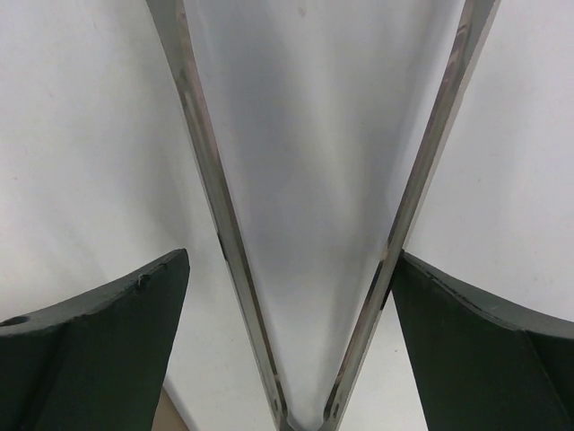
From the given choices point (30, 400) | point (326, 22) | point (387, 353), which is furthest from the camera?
point (387, 353)

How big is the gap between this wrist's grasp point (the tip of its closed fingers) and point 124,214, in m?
0.073

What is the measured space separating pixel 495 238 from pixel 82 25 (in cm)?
17.8

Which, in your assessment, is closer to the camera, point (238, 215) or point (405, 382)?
point (238, 215)

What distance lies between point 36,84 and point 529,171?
0.192 meters

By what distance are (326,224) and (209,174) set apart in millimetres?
52

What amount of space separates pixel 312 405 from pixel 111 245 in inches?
5.01

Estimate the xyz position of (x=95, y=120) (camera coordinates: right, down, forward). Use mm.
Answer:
(-77, -38, 137)

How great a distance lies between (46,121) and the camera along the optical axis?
13.8 cm

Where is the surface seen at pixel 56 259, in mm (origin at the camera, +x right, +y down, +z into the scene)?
(-109, 20, 161)

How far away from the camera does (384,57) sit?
4.80 inches

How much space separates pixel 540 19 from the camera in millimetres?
115

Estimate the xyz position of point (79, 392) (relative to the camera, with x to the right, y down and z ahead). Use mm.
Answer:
(-46, 38, 75)

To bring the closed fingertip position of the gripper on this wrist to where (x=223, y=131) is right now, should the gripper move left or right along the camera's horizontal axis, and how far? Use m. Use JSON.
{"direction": "left", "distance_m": 0.025}

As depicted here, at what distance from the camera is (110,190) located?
0.147 m

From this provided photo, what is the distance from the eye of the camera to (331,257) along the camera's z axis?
15.0cm

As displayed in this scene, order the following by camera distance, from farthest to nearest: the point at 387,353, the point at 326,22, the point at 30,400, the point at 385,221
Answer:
the point at 387,353
the point at 385,221
the point at 326,22
the point at 30,400

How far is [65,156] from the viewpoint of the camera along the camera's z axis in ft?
0.469

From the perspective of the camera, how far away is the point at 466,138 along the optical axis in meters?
0.130

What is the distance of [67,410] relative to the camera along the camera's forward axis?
2.86 inches

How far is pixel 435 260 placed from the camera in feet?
0.485

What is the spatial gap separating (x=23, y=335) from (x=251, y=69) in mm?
104

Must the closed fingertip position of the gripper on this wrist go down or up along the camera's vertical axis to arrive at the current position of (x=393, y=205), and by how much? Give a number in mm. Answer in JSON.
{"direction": "up", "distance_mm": 22}

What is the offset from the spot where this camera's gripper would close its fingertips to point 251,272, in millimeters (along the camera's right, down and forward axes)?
(-16, 7, 7)

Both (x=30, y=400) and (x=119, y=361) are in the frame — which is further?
(x=119, y=361)

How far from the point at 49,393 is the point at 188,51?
111 mm

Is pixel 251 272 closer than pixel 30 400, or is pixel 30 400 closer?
pixel 30 400
